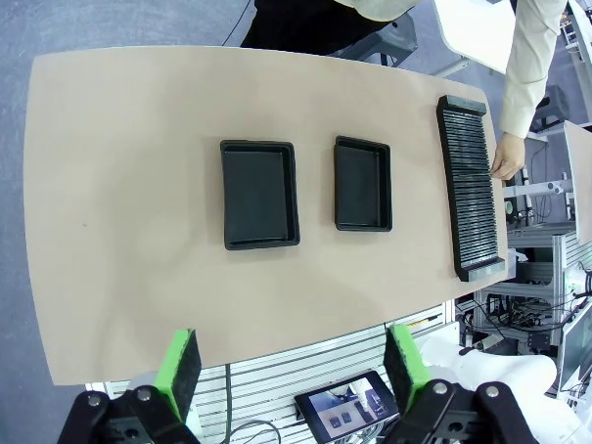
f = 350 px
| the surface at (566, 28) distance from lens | 330.3cm |
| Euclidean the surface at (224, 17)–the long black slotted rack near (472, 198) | 139.5cm |
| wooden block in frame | N |
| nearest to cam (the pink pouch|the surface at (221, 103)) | not visible |
